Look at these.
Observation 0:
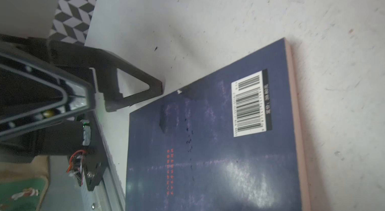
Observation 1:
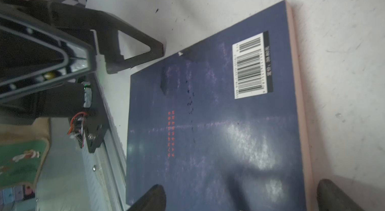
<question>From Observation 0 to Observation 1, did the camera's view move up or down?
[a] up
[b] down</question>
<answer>b</answer>
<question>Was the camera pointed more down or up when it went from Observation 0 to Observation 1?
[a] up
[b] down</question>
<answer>b</answer>
